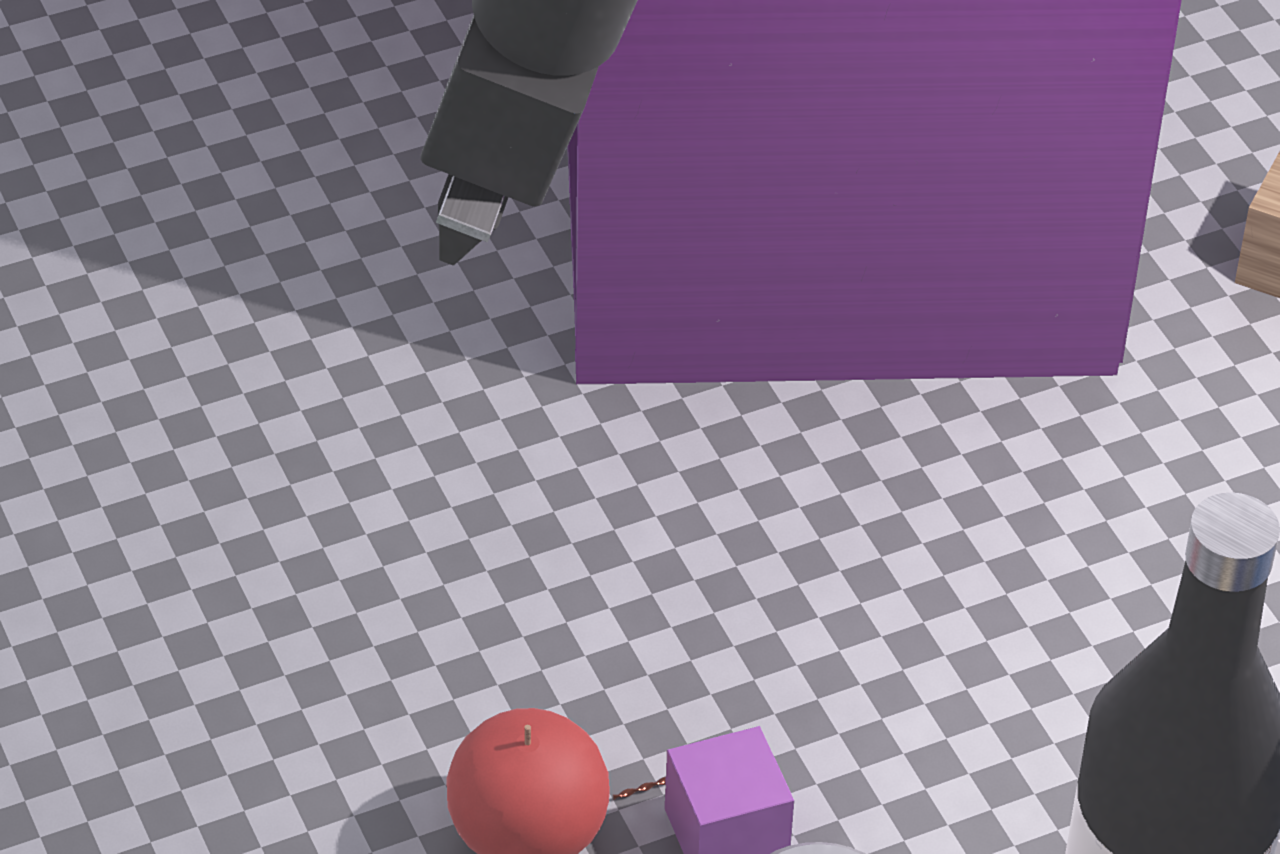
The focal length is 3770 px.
1. Which of pixel (1259, 578) and the cube at (728, 796) is at the front, depth-wise? Answer in a sentence.
That's pixel (1259, 578).
2. what depth is pixel (484, 210) at
[centimeters] Answer in a sentence.
Pixel (484, 210) sits about 142 cm away.
3. How far from the cube at (728, 796) is pixel (484, 210) (centimeters)? Tell me briefly.
27 cm or so.
